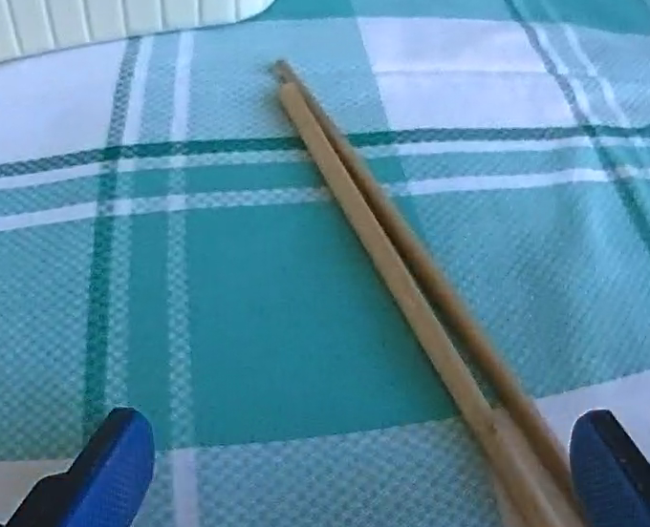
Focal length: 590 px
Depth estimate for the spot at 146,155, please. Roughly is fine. 0.18 m
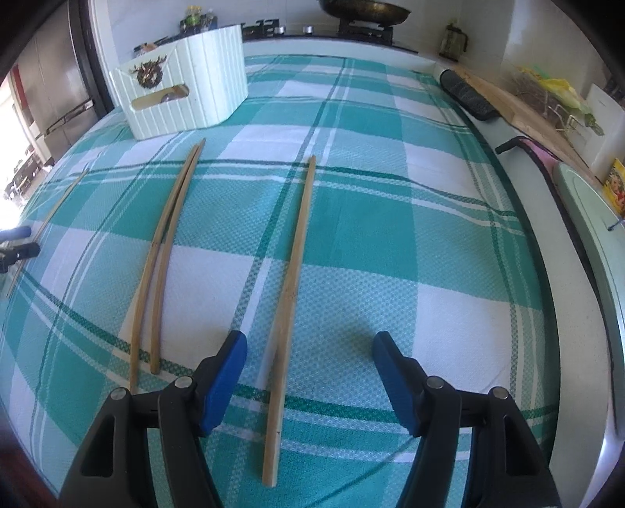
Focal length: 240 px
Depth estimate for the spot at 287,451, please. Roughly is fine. 0.09 m
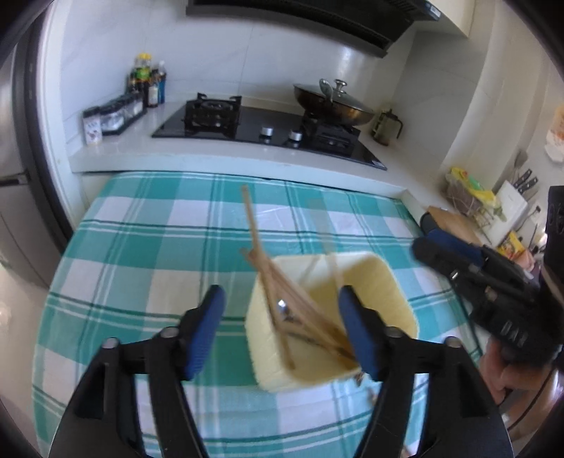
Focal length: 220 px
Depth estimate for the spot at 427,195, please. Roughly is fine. 0.63 m
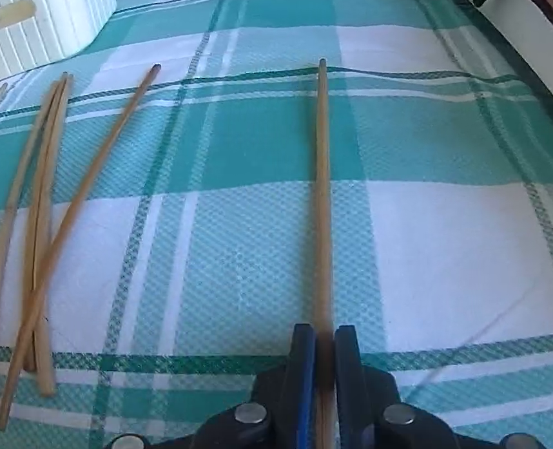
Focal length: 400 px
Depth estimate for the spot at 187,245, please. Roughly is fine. 0.16 m
